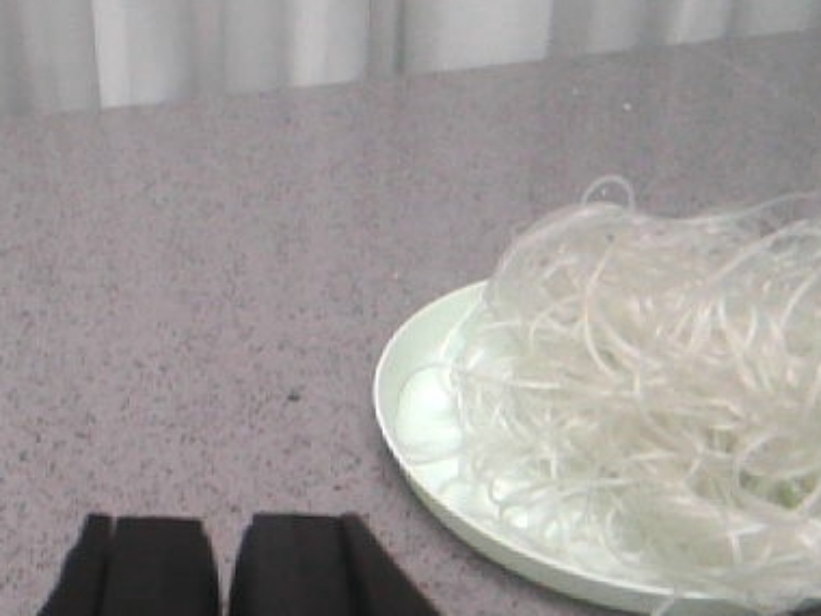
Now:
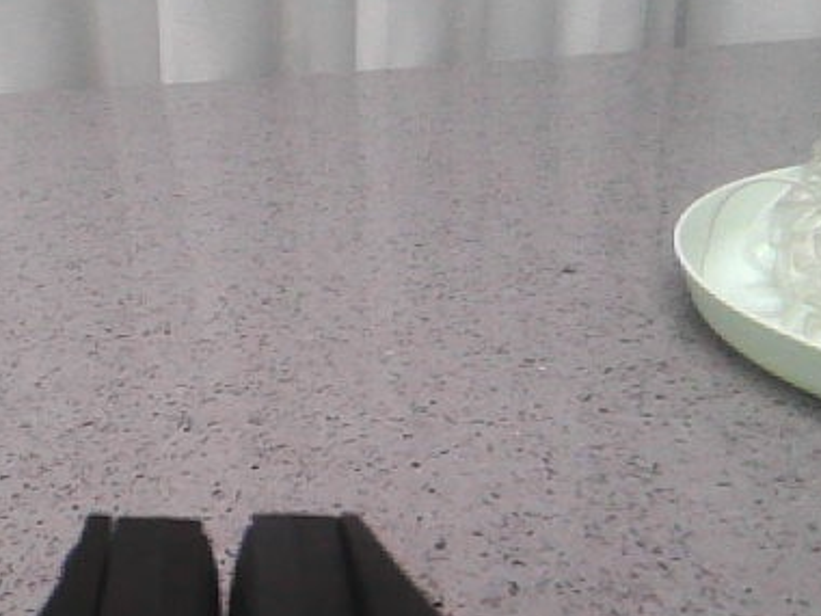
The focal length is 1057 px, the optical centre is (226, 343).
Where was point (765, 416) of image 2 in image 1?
[441, 588]
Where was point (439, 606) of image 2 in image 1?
out of view
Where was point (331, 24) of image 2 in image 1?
[71, 58]
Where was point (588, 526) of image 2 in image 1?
out of view
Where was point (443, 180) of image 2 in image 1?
[183, 278]
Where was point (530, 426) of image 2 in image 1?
hidden
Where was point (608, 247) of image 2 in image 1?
[325, 372]
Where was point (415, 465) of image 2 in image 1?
out of view
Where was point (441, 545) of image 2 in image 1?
out of view
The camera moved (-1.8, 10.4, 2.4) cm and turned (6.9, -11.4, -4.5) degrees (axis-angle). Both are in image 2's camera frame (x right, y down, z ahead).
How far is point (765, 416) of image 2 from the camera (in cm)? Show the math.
Same point in image 1: (441, 588)
Lens distortion: small
Without the rotation = (441, 588) rotated by (-6.9, 11.4, 4.5) degrees = (658, 774)
Disparity in y = 774 - 416 = 358 px
Pixels from centre = 774 - 343 = 431 px
Depth = (focal length * move down - pixels from centre * move ahead) / disparity = (1057 * 10.4 - 431 * 2.4) / 358 = (10992.8 - 1034.4) / 358 = 9958.4 / 358 = 27.8 cm
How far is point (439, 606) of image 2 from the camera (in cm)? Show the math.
Same point in image 1: out of view, so can't triangulate
Estimated depth ≈ 22.1 cm
